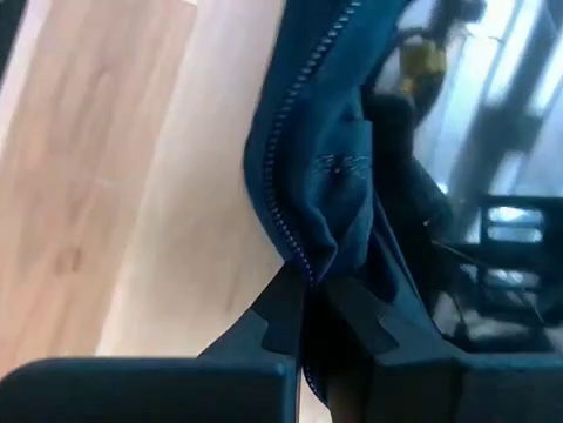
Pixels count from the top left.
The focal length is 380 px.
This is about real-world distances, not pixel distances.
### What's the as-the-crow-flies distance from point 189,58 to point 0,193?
Point 189,58 and point 0,193 are 7.4 centimetres apart.

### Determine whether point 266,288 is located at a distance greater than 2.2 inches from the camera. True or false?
True.

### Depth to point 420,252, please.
Point 420,252 has a depth from the camera of 13.2 centimetres.

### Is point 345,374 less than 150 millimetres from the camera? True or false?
True.

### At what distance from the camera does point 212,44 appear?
The range from the camera to point 212,44 is 12.9 centimetres.

